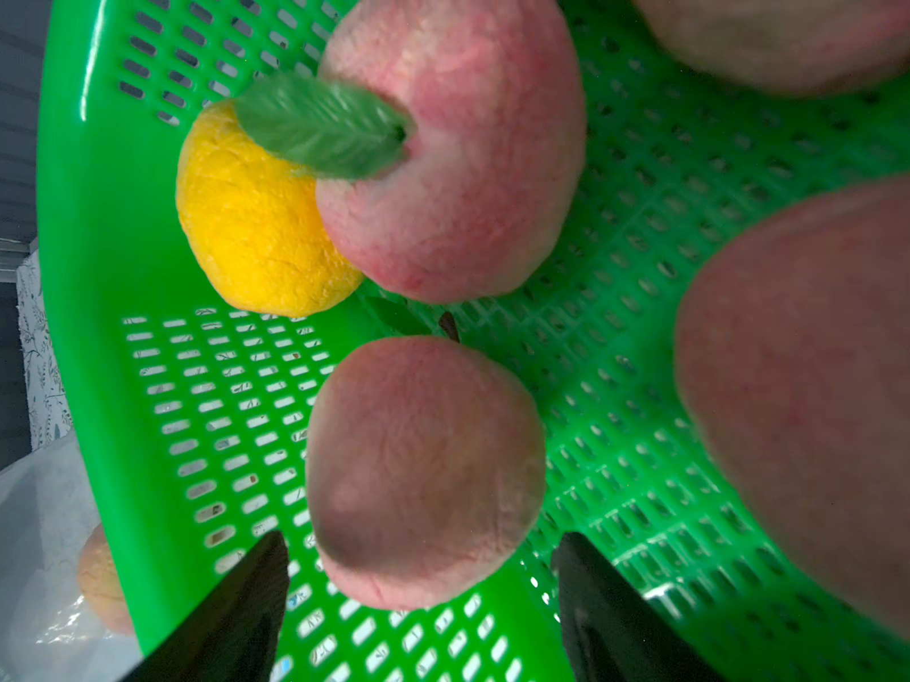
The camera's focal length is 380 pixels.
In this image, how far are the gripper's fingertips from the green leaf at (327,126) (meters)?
~0.096m
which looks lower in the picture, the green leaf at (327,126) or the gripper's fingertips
The gripper's fingertips
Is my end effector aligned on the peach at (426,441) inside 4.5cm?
Yes
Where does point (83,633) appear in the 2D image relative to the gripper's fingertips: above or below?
Below
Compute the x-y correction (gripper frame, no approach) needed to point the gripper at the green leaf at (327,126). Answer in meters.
Left: 0.022m / up: 0.088m
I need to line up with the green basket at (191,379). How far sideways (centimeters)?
Left: 8.2cm
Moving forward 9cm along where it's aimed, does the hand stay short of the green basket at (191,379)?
No
